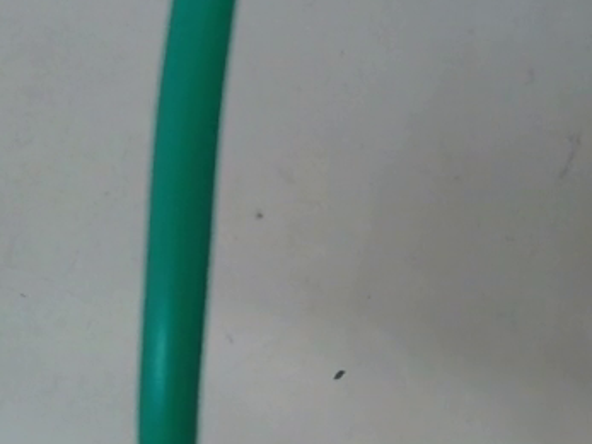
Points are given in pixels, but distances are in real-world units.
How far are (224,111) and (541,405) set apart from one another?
0.094 metres

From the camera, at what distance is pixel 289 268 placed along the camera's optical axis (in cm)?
14.7

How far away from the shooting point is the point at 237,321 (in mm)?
146

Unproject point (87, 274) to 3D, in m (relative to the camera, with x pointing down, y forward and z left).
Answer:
(0.012, 0.149, 0.047)

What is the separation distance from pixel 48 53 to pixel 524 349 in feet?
0.411

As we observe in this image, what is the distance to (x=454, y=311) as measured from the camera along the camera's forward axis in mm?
144

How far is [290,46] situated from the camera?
0.152 m

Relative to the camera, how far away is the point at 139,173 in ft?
0.494

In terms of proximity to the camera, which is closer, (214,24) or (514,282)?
(214,24)

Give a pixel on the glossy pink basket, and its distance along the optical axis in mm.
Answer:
(461,204), 146 mm

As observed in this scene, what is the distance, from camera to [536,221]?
0.476ft

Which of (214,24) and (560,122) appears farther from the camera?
(560,122)

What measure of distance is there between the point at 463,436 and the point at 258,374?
0.046m

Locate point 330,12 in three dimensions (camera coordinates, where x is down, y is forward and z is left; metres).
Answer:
(-0.046, 0.153, -0.007)

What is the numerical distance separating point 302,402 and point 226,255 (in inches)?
1.43

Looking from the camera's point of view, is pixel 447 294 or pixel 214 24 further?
pixel 447 294

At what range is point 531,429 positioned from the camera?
0.140 metres

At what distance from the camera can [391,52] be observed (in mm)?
151

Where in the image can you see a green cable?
[174,291]
